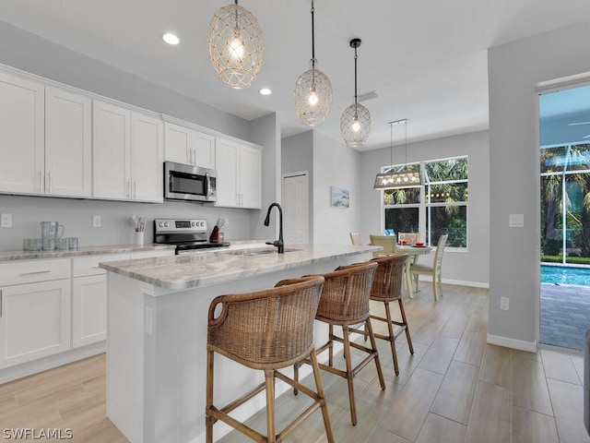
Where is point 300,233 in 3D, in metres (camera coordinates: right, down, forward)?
(0.12, 0.22, 5.55)

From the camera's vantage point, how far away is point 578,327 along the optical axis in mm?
2645

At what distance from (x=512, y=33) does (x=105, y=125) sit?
4.00m

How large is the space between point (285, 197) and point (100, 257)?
12.0 ft

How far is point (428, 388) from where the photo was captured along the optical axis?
2025 mm

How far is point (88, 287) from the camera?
2.53 metres

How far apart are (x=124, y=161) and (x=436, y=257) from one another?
174 inches

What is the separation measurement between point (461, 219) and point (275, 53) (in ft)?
15.3

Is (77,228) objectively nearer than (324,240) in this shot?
Yes

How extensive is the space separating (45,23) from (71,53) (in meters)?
0.39

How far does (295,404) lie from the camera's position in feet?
6.03

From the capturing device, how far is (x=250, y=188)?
4516mm

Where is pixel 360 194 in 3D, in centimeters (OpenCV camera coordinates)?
(158, -65, 688)

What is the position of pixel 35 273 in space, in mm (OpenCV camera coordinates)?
(-2026, 407, 2240)

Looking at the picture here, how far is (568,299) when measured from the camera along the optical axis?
8.89ft

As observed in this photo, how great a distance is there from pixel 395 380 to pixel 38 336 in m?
2.78

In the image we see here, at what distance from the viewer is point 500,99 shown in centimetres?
281

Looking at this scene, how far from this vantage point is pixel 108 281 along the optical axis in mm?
1619

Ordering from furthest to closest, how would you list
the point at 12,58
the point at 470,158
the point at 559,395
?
1. the point at 470,158
2. the point at 12,58
3. the point at 559,395

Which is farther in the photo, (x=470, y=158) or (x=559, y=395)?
(x=470, y=158)

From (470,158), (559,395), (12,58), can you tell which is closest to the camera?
(559,395)

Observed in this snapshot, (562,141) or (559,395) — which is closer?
(559,395)

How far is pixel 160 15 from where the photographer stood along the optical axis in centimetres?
240
